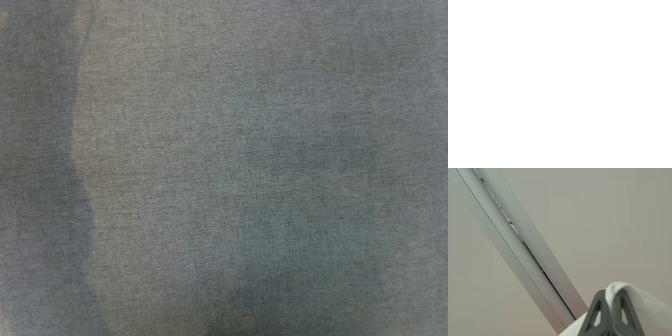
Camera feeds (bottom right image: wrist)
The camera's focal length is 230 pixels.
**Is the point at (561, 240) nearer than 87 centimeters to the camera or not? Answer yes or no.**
yes

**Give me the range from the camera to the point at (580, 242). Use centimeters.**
38.0 centimeters

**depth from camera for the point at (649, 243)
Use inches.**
13.7 inches

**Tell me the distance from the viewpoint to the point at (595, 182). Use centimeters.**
36.7 centimeters

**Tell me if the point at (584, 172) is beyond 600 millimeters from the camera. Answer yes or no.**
no

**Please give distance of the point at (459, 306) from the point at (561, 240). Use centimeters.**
20.1 centimeters

